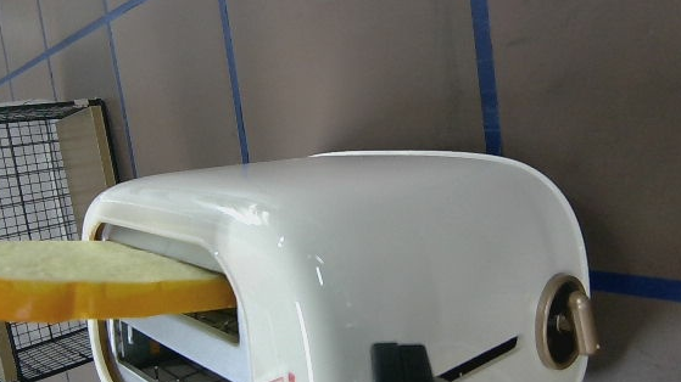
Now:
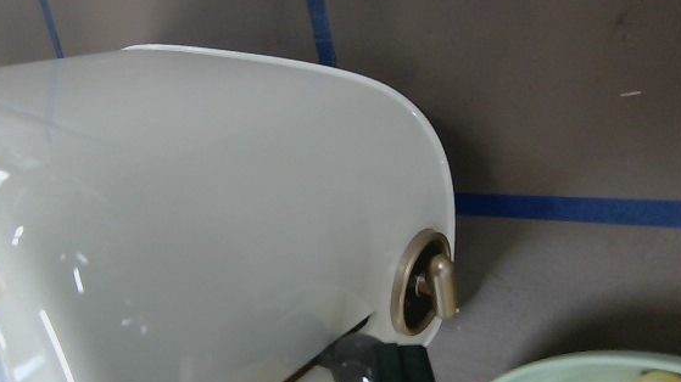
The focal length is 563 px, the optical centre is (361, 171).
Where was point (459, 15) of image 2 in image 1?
[625, 119]
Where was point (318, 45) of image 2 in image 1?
[487, 134]
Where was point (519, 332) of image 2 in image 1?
out of view
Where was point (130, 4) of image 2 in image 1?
[315, 87]
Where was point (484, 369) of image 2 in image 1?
out of view
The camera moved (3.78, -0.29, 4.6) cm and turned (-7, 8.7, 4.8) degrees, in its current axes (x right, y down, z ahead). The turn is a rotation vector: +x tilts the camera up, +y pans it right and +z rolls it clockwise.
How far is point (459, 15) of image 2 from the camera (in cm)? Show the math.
In image 1: (625, 119)
Lens distortion: small
Without the rotation = (625, 119) rotated by (7, -8.7, -4.8) degrees = (523, 36)
Parallax in x = 523 - 459 = 64 px
Pixels from centre = 523 - 361 = 162 px
Depth = (focal length * move right - pixels from centre * move ahead) / parallax = (563 * 3.78 - 162 * 4.6) / 64 = (2128.14 - 745.2) / 64 = 1382.94 / 64 = 21.6 cm
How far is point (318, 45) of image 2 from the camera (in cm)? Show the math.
In image 1: (487, 134)
Lens distortion: small
Without the rotation = (487, 134) rotated by (7, -8.7, -4.8) degrees = (394, 59)
Parallax in x = 394 - 318 = 76 px
Pixels from centre = 394 - 361 = 33 px
Depth = (focal length * move right - pixels from centre * move ahead) / parallax = (563 * 3.78 - 33 * 4.6) / 76 = (2128.14 - 151.8) / 76 = 1976.34 / 76 = 26.0 cm
